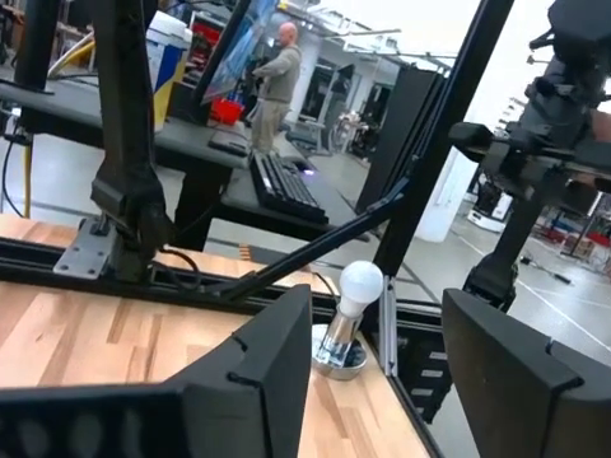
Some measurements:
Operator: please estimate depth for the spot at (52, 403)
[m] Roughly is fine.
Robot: around 0.04 m
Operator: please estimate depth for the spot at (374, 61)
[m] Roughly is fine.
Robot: around 4.71 m
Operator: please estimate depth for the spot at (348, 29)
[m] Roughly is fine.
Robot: around 4.74 m
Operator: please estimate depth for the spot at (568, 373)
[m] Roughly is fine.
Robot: around 0.06 m
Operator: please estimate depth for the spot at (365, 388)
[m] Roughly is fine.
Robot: around 0.54 m
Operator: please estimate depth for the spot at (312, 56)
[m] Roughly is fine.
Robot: around 4.84 m
